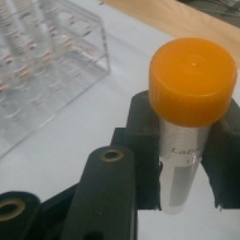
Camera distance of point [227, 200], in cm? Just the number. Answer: 8.3
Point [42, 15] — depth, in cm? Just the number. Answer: 28.4
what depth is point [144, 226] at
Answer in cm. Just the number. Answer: 22.2
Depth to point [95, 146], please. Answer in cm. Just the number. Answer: 27.1
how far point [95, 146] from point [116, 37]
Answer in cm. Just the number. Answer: 16.6
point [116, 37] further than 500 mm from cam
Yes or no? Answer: No
